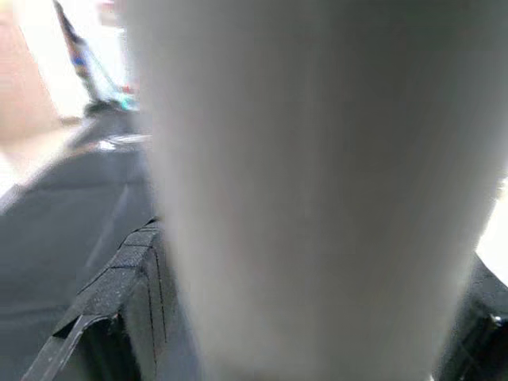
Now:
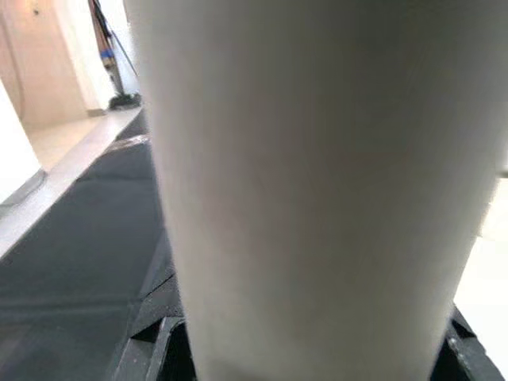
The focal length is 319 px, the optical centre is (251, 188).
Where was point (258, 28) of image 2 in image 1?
out of view
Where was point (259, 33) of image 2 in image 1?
out of view
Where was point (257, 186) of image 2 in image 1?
out of view
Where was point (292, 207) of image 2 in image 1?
out of view
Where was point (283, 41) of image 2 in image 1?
out of view
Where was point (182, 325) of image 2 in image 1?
on the gripper
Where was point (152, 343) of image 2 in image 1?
on the gripper
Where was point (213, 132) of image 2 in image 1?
out of view
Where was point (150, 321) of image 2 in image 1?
on the gripper
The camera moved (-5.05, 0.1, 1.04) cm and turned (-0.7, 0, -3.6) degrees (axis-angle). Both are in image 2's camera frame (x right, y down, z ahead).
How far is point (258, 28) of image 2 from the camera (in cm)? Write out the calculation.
In image 1: out of view, so can't triangulate
Depth ≈ 3.4 cm
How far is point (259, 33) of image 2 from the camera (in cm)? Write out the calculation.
In image 1: out of view, so can't triangulate
Depth ≈ 3.5 cm
